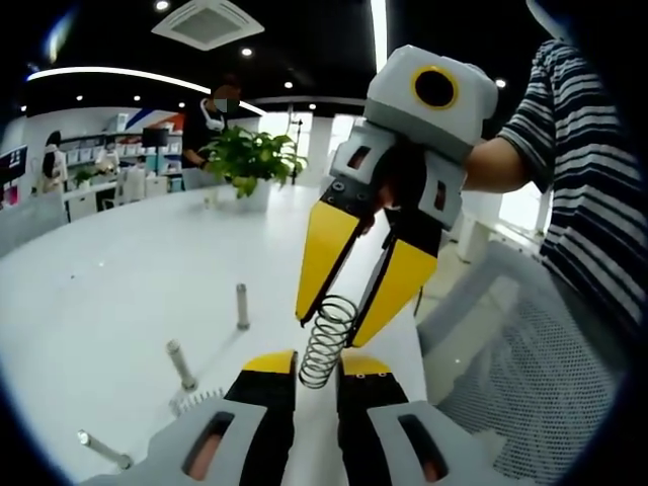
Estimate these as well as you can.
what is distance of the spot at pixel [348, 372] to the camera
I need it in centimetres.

8.3

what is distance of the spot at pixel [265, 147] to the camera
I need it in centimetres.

67.3

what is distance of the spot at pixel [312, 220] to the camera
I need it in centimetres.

8.7

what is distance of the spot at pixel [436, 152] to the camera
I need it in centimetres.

11.8

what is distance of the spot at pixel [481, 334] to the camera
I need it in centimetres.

19.8

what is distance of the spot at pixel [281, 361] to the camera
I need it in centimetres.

9.1

